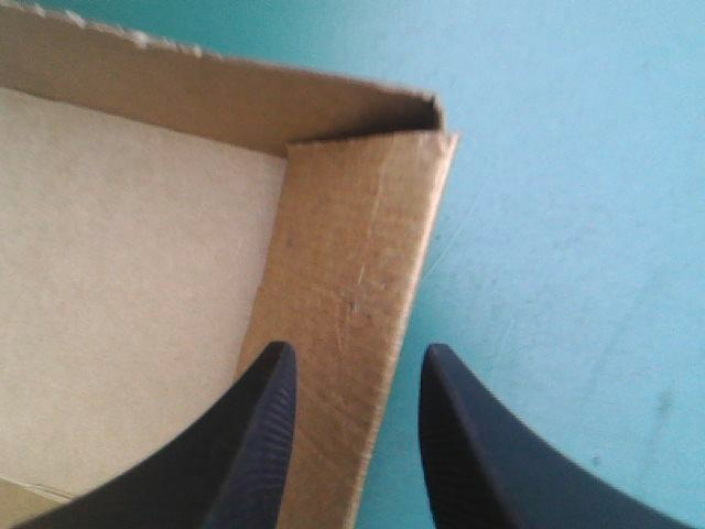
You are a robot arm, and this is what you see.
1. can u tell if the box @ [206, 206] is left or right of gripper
Left.
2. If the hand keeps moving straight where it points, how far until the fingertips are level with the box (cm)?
13.5 centimetres.
